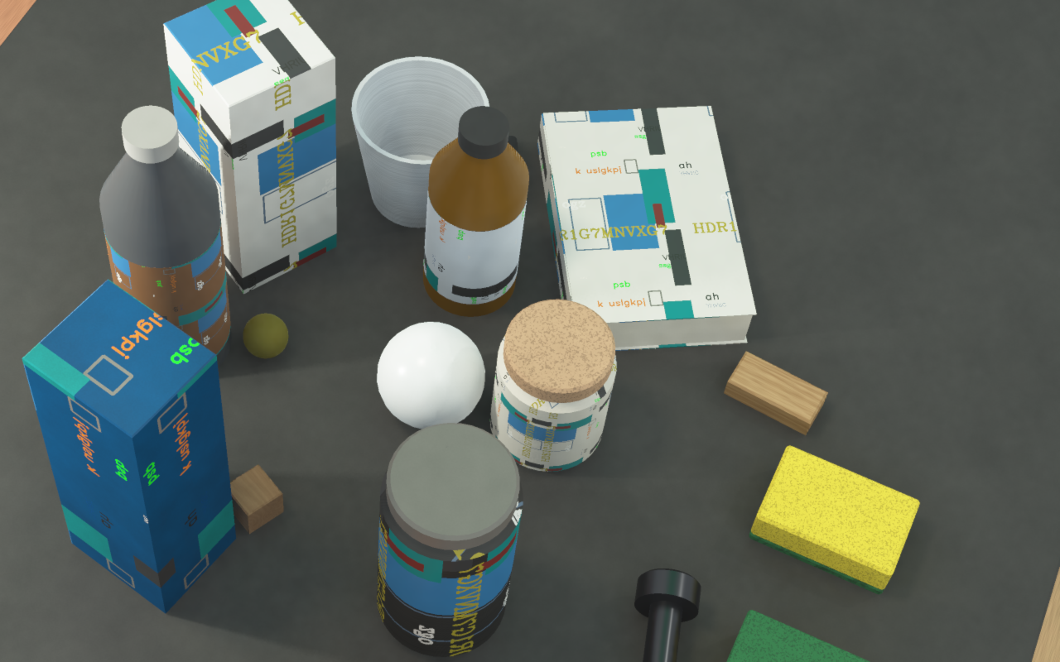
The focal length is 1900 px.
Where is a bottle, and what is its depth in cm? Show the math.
Position in the image: (474, 217)
Edge pixels: (427, 207), (524, 215)
Size in the image = √((524 - 427)² + (215 - 207)²) = 97 px
Actual size ≈ 6.0 cm
Depth = focal length × actual size / size in the image = 1900 × 6.0 / 97 = 117.5 cm
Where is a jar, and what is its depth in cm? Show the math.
Position in the image: (447, 539)
Edge pixels: (379, 536), (516, 543)
Size in the image = √((516 - 379)² + (543 - 536)²) = 137 px
Actual size ≈ 7.4 cm
Depth = focal length × actual size / size in the image = 1900 × 7.4 / 137 = 102.6 cm
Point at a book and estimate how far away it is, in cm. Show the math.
Position in the image: (646, 225)
Edge pixels: (552, 242), (734, 214)
Size in the image = √((734 - 552)² + (242 - 214)²) = 184 px
Actual size ≈ 12.2 cm
Depth = focal length × actual size / size in the image = 1900 × 12.2 / 184 = 126.0 cm
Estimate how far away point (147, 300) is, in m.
1.12
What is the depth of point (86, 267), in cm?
123.8
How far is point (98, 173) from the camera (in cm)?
127.9
